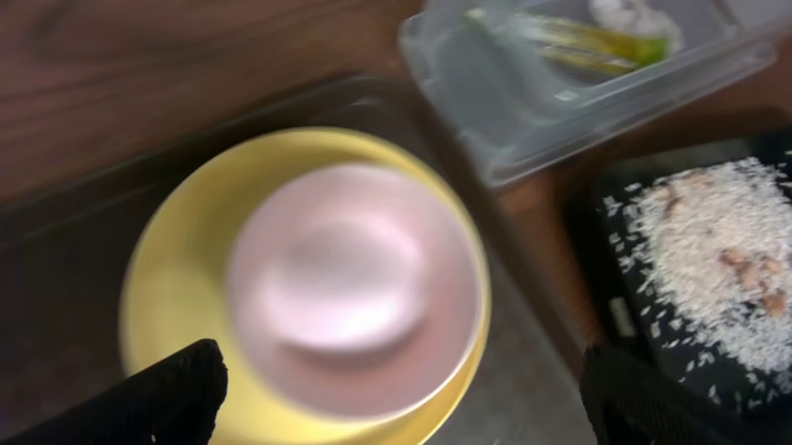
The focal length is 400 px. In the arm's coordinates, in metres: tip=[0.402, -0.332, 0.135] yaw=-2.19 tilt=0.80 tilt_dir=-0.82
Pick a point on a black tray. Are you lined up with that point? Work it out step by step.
Black tray: pixel (69, 230)
Where the gripper would land if lowered straight down: (347, 361)
Error right in the image: about -0.151 m
Error up in the image: about 0.064 m
Image right, in the arm's axes = (cos(yaw), sin(yaw)) = (cos(-2.19), sin(-2.19)) = (-0.580, -0.814)
Image up, in the arm's axes = (-sin(yaw), cos(yaw)) = (0.814, -0.580)
Move = error right * image right + error up * image up = -0.151 * (-0.580, -0.814) + 0.064 * (0.814, -0.580) = (0.140, 0.086) m
Target = tip + move = (0.402, -0.332) + (0.140, 0.086) = (0.542, -0.246) m
Distance to move = sqrt(0.140^2 + 0.086^2) = 0.164 m
Lined up (within 0.02 m)? 0.164 >= 0.02, so no
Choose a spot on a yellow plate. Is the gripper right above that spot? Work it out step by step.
Yellow plate: pixel (175, 314)
Where the gripper would land if lowered straight down: (347, 361)
Error right in the image: about -0.088 m
Error up in the image: about 0.021 m
Image right, in the arm's axes = (cos(yaw), sin(yaw)) = (cos(-2.19), sin(-2.19)) = (-0.580, -0.814)
Image up, in the arm's axes = (-sin(yaw), cos(yaw)) = (0.814, -0.580)
Move = error right * image right + error up * image up = -0.088 * (-0.580, -0.814) + 0.021 * (0.814, -0.580) = (0.068, 0.059) m
Target = tip + move = (0.402, -0.332) + (0.068, 0.059) = (0.470, -0.273) m
Distance to move = sqrt(0.068^2 + 0.059^2) = 0.090 m
Lined up (within 0.02 m)? 0.090 >= 0.02, so no
